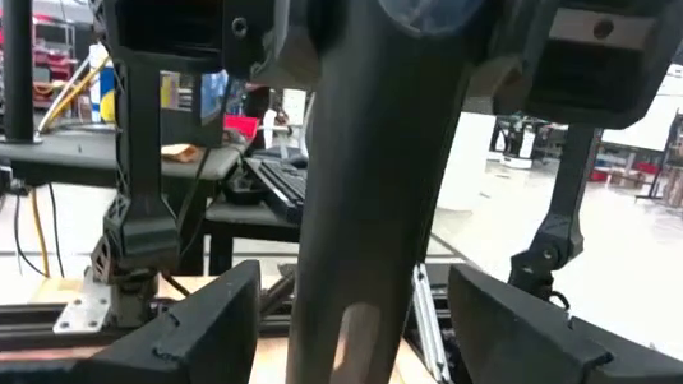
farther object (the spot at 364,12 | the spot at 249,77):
the spot at 249,77
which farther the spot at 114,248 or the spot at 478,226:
the spot at 478,226
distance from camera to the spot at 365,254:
89mm
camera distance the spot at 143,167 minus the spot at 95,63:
-508mm
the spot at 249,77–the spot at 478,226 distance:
3909mm
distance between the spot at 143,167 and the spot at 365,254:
425mm
